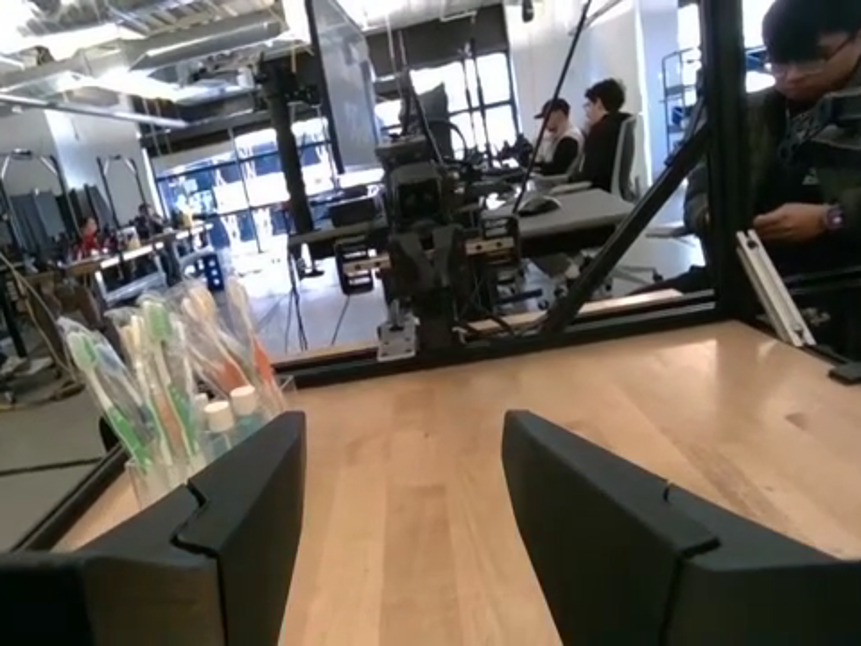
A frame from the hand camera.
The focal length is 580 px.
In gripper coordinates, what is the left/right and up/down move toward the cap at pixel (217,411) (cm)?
12 cm to the left and 18 cm down
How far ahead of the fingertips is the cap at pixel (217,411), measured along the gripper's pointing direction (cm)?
34 cm
